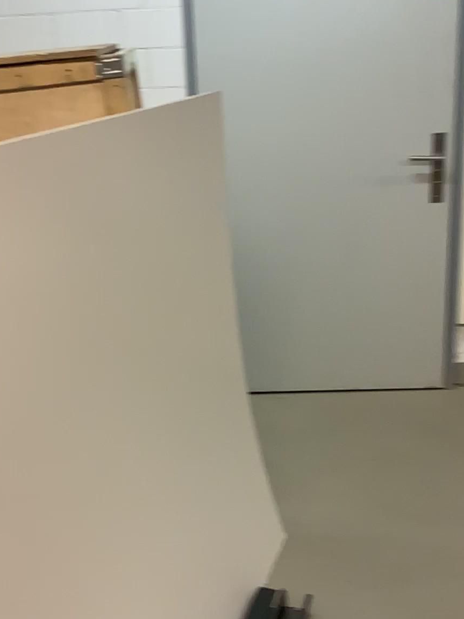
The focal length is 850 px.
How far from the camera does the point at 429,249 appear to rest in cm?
357

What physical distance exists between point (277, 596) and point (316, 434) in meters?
1.06

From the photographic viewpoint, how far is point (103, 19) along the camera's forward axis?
3317 mm

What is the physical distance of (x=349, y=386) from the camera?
3754 millimetres

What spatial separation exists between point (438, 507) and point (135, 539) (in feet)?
4.32

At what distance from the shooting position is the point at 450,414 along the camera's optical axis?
11.5ft

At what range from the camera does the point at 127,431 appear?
74.2 inches

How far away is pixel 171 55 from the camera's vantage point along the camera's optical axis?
3.37 meters

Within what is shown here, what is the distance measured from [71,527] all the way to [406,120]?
2345 mm

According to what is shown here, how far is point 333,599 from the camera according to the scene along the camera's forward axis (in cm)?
240

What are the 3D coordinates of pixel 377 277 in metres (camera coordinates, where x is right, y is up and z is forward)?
(0.61, 0.14, 3.62)

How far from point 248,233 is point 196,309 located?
1.37 metres

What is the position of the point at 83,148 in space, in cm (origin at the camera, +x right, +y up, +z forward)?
(-30, 32, 169)

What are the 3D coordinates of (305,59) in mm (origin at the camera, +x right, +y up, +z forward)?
(286, 978, 3350)

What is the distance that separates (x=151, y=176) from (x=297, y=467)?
5.00ft

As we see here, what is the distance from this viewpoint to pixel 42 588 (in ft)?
5.07

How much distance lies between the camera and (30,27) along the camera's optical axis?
3344 millimetres
